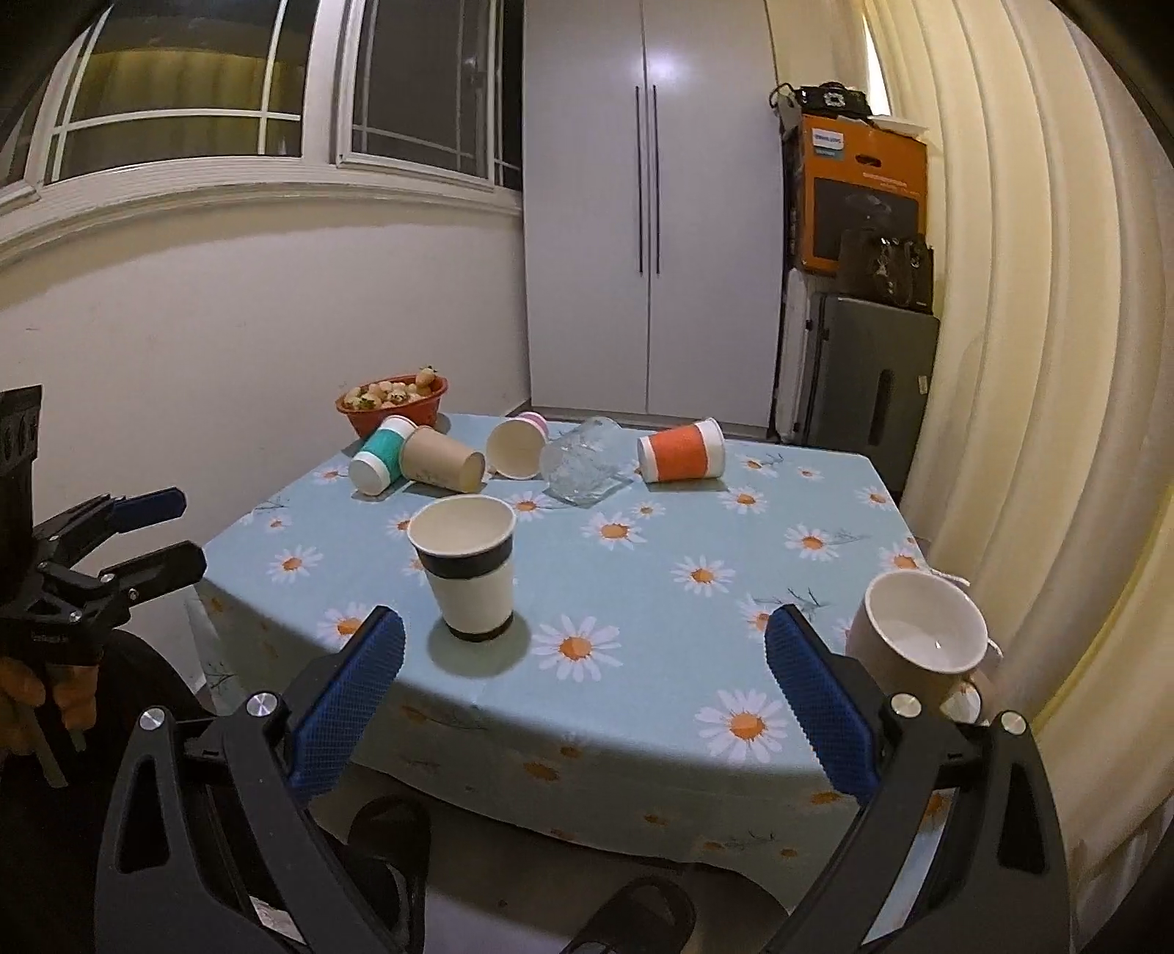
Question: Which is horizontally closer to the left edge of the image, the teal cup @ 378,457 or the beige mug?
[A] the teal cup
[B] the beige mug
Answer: [A] the teal cup

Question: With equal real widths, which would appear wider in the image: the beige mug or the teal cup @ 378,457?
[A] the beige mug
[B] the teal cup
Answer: [A] the beige mug

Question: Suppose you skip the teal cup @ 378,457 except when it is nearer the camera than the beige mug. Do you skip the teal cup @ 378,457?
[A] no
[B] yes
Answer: [B] yes

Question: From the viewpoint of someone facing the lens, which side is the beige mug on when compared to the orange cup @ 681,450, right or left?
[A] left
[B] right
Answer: [A] left

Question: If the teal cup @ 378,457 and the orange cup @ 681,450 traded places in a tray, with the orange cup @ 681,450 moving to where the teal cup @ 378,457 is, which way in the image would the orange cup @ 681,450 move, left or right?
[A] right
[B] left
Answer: [B] left

